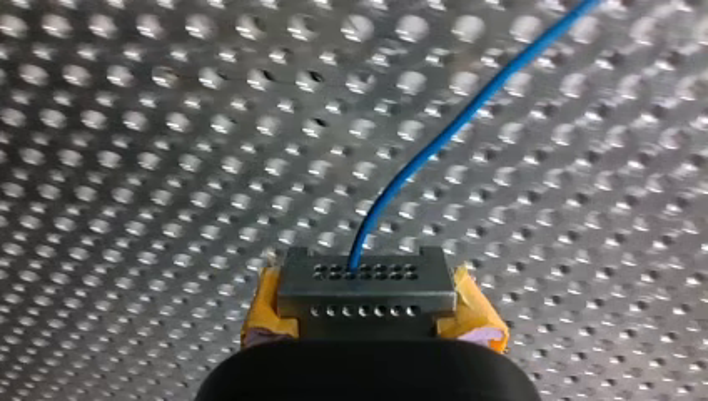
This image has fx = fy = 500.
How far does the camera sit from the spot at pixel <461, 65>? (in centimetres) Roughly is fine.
It's 19 centimetres away.
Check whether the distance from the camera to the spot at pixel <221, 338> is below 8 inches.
Nope.
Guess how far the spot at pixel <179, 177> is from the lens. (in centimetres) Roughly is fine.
Roughly 24 centimetres.
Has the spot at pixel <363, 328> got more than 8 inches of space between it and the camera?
Nope.
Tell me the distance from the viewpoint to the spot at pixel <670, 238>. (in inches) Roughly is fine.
Maybe 9 inches.
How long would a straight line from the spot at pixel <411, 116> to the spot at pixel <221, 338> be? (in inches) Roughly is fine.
Close to 7 inches.
